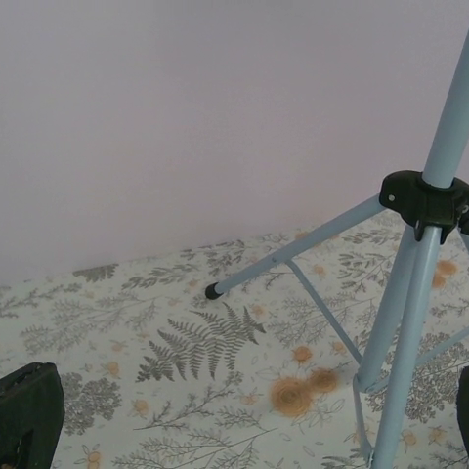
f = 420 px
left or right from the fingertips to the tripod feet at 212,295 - Left.
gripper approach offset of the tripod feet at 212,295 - 37.9 cm.
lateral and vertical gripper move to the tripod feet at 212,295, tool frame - 5.8 cm to the left, 22.5 cm down.
